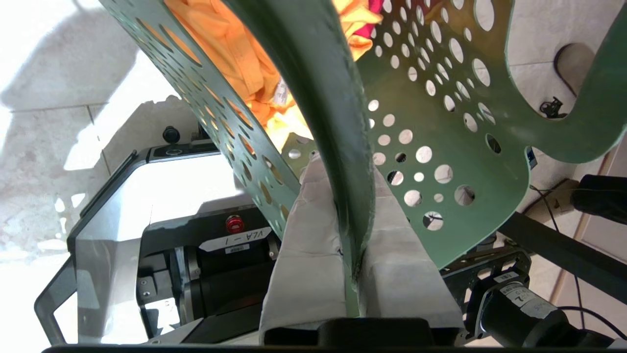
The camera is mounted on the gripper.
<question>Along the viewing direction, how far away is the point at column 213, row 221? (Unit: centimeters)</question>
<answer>It's about 50.1 cm away.</answer>
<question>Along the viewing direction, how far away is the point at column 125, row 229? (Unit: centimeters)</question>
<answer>It's about 45.6 cm away.</answer>
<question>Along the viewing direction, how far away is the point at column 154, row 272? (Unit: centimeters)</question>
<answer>It's about 51.6 cm away.</answer>
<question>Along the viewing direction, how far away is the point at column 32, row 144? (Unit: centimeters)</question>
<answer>It's about 58.6 cm away.</answer>
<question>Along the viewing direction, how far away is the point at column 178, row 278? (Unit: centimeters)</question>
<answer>It's about 51.4 cm away.</answer>
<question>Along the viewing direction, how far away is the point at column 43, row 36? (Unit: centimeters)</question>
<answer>It's about 54.6 cm away.</answer>
